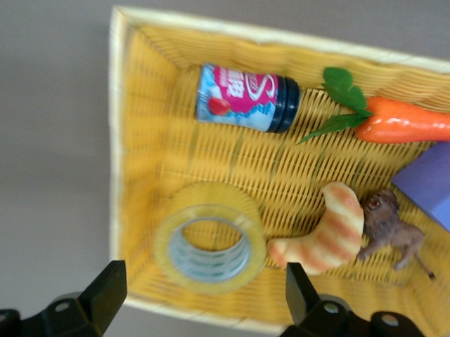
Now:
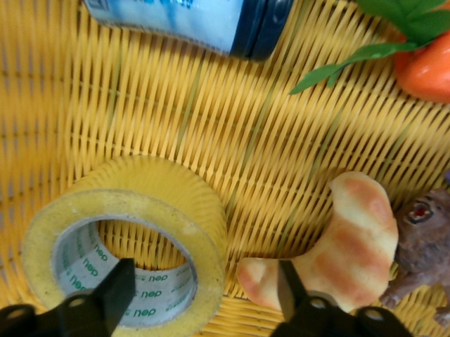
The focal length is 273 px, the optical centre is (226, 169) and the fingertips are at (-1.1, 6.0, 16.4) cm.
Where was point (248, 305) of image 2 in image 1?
[274, 271]
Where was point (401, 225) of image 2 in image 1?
[365, 211]
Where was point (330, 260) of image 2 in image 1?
[325, 235]
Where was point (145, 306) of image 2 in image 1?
[215, 271]
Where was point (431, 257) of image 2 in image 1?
[383, 229]
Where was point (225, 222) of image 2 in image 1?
[259, 217]
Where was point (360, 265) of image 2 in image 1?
[342, 236]
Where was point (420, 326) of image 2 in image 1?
[388, 277]
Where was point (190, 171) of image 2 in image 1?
[238, 188]
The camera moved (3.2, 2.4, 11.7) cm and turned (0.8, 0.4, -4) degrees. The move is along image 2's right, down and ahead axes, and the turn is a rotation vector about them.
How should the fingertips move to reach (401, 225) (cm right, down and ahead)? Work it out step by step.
In image 1: (365, 211)
Lens distortion: small
Corrected for the turn = (365, 211) rotated by (-0.8, -0.4, 4) degrees = (360, 224)
Disparity in x = 360 - 401 = -41 px
Pixels from centre = 360 - 226 = 134 px
Depth = (focal length · move right - pixels from centre · move ahead) / disparity = (273 · 3.2 - 134 · 11.7) / (-41) = (873.6 - 1567.8) / (-41) = -694.2 / (-41) = 16.9 cm
Right of the camera = (x - centre x) · depth / focal length = (401 - 226) · 16.9 / 273 = 10.8 cm
Down from the camera = (y - centre y) · depth / focal length = (225 - 169) · 16.9 / 273 = 3.5 cm
From the fingertips = (right, down, depth) - fingertips = (10.8, 3.5, 16.9) - (-1.1, 6.0, 16.4) = (11.9, -2.5, 0.5) cm
Between the fingers? no
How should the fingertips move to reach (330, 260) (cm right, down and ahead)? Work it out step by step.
In image 1: (325, 235)
Lens distortion: small
Corrected for the turn = (325, 235) rotated by (-0.8, -0.4, 4) degrees = (318, 246)
Disparity in y = 246 - 260 = -14 px
Pixels from centre = 246 - 169 = 77 px
Depth = (focal length · move down - pixels from centre · move ahead) / disparity = (273 · 2.4 - 77 · 11.7) / (-14) = (655.2 - 900.9) / (-14) = -245.7 / (-14) = 17.6 cm
Right of the camera = (x - centre x) · depth / focal length = (330 - 226) · 17.6 / 273 = 6.7 cm
Down from the camera = (y - centre y) · depth / focal length = (260 - 169) · 17.6 / 273 = 5.9 cm
From the fingertips = (right, down, depth) - fingertips = (6.7, 5.9, 17.6) - (-1.1, 6.0, 16.4) = (7.8, -0.1, 1.2) cm
Between the fingers? no
